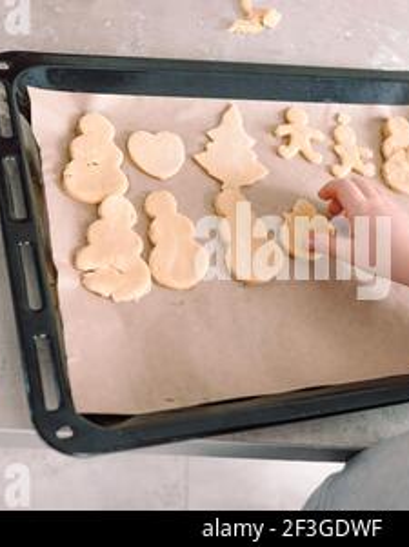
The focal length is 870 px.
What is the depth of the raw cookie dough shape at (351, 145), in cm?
81.2
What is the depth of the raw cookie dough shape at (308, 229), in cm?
75.0
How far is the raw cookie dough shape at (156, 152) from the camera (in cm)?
74.4
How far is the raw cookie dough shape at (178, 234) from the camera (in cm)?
70.4
